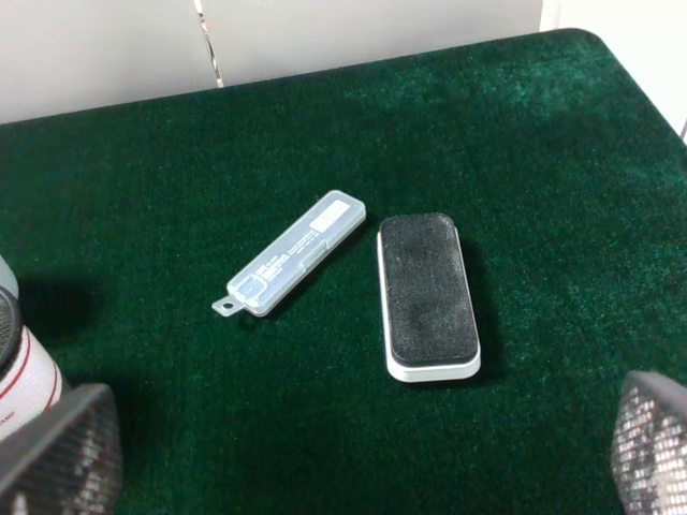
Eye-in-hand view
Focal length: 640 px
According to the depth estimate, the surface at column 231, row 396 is 0.40 meters from the camera.
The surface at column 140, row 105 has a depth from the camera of 0.63 meters.
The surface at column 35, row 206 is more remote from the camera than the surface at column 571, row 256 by 0.09 meters.
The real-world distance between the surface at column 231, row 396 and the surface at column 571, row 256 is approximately 0.25 meters.
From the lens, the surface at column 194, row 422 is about 0.39 meters away.
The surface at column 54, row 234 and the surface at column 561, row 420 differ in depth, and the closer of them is the surface at column 561, row 420.
